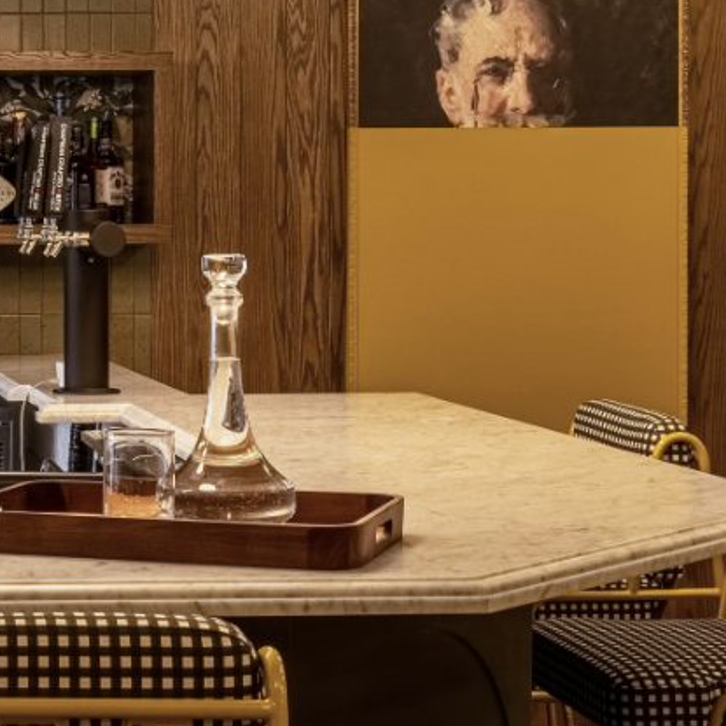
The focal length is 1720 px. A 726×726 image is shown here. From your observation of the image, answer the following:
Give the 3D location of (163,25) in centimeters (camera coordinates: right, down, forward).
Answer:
(-58, -98, 498)

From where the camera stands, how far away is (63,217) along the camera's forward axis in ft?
12.6

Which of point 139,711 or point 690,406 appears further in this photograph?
point 690,406

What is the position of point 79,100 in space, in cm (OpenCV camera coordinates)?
(-85, -79, 513)

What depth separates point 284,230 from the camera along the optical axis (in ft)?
16.5

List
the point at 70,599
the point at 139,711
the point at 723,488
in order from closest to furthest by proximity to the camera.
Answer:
the point at 139,711, the point at 70,599, the point at 723,488

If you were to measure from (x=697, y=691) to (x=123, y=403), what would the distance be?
5.06ft

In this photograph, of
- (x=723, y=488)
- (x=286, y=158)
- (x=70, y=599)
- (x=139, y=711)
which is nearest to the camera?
(x=139, y=711)

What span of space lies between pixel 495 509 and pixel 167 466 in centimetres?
45

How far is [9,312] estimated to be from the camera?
5.15 m

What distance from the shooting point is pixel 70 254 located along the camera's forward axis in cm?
387

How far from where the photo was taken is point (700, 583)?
17.1 ft

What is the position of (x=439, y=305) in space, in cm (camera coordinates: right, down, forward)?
(22, -17, 505)

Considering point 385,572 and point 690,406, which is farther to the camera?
point 690,406

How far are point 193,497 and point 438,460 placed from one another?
87 centimetres

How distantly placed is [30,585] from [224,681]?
1.24 ft

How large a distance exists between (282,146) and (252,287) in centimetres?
42

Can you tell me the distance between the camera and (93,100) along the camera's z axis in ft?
16.9

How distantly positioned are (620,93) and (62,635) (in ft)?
12.6

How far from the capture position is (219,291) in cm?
216

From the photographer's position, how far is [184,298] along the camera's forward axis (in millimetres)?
5071

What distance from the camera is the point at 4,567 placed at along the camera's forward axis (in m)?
1.90

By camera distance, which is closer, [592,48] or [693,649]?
[693,649]
